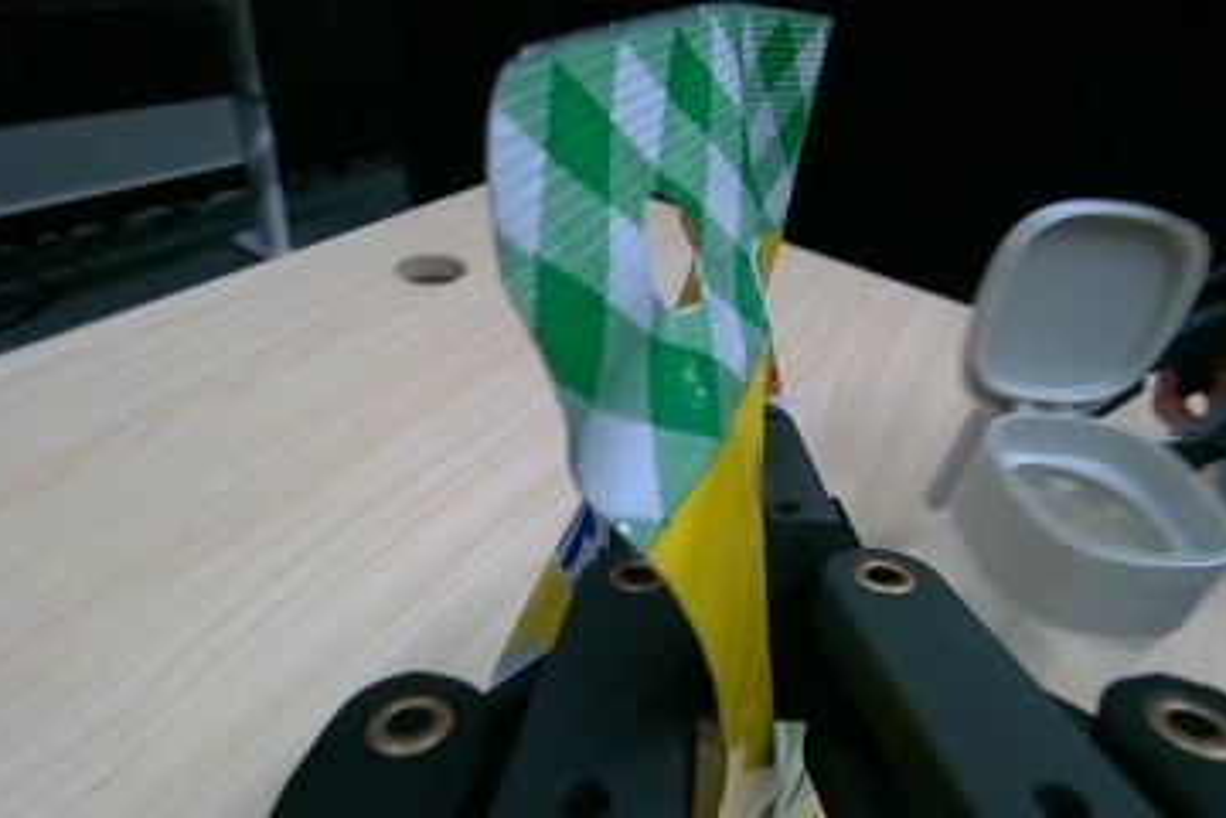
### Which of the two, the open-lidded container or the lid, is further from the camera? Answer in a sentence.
Out of the open-lidded container and the lid, the one further from the camera is the lid.

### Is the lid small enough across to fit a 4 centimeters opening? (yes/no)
No.

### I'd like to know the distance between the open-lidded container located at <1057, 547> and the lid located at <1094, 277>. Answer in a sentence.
Measured point to point, the open-lidded container located at <1057, 547> and the lid located at <1094, 277> are 10.3 centimeters apart.

